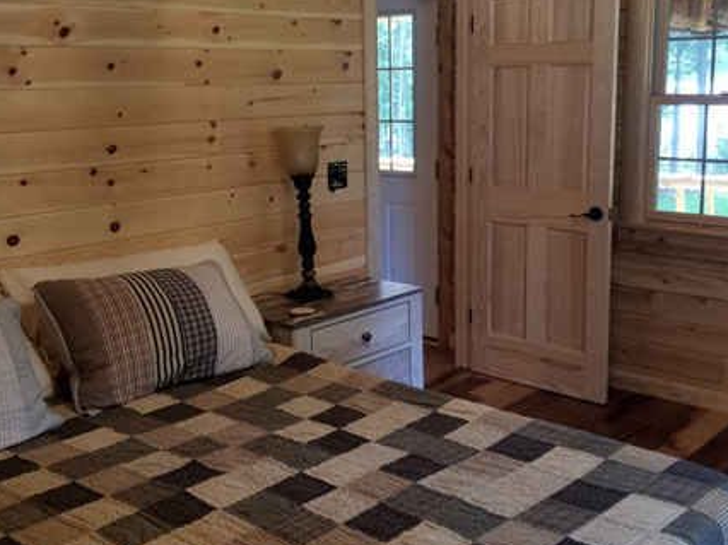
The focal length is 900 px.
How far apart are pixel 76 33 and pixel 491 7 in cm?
211

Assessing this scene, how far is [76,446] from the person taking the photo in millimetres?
2184

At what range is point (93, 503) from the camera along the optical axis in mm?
1884

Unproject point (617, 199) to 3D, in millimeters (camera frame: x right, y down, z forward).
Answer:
(1173, -341, 4178)

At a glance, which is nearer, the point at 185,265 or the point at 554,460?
the point at 554,460

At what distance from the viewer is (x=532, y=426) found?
224 cm

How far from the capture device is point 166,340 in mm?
2498

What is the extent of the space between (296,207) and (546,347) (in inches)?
58.1

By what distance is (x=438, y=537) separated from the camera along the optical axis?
1728 millimetres

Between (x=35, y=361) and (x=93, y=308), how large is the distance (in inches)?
8.3

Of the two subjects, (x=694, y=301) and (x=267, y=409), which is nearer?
(x=267, y=409)

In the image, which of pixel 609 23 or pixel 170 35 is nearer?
pixel 170 35

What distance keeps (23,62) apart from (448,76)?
2.44m

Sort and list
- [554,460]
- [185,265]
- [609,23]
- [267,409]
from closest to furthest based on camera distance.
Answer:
1. [554,460]
2. [267,409]
3. [185,265]
4. [609,23]

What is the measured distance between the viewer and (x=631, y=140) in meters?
4.09

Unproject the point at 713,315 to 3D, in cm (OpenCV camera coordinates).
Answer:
(155, 19, 402)

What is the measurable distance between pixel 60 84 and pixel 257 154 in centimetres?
82

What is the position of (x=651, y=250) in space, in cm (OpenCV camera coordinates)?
(132, -10, 415)

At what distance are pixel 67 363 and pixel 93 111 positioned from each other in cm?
87

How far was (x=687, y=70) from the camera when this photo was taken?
3.93 m

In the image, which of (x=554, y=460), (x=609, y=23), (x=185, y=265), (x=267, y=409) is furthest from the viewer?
(x=609, y=23)

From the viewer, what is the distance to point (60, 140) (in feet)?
9.08

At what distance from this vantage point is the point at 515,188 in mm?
4245
